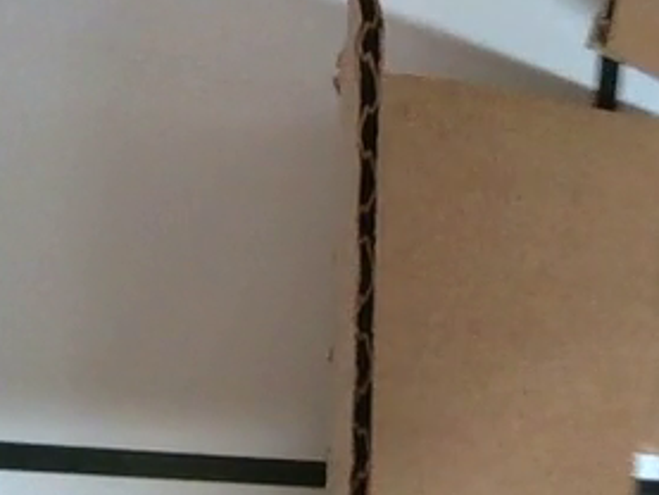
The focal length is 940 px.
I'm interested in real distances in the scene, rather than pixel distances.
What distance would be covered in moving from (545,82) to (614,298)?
0.111 ft

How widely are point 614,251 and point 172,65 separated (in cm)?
7.0

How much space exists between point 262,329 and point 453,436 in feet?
0.11

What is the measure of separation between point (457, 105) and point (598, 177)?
0.95 inches

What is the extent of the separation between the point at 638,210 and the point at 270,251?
5.6 cm

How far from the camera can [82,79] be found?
0.422 feet

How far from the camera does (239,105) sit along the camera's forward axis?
0.13 m

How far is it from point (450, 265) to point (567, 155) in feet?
0.08

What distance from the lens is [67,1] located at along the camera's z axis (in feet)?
0.42

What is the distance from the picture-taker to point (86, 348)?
0.13 m

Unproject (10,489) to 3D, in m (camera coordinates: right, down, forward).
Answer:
(-0.044, 0.033, 0.127)

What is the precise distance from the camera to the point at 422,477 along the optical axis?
0.449ft

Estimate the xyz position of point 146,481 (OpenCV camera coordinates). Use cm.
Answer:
(-2.6, 3.3, 13.0)

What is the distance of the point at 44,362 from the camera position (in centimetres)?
12.8

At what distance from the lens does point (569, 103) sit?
0.460 ft

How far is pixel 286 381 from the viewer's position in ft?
0.44

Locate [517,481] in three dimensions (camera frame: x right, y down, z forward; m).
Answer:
(0.028, 0.035, 0.139)

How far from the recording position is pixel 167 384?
13.1cm
